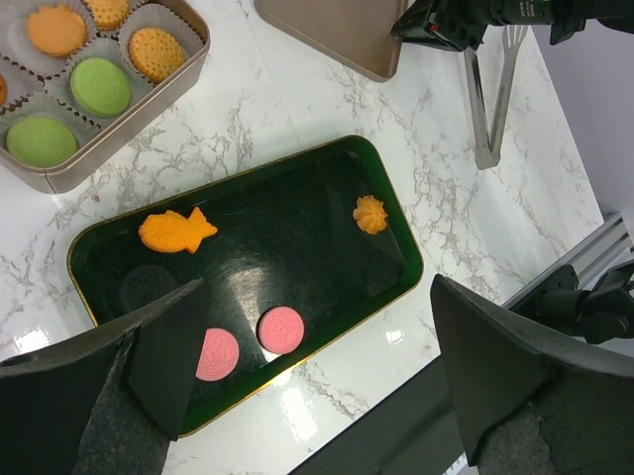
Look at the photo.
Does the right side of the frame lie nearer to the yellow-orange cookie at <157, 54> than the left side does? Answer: no
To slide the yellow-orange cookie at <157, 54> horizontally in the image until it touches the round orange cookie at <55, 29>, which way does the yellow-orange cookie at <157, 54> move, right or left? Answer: left
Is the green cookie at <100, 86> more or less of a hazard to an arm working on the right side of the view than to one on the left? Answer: less
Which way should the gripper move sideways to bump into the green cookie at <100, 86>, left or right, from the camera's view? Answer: left
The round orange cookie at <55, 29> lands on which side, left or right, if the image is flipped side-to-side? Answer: right
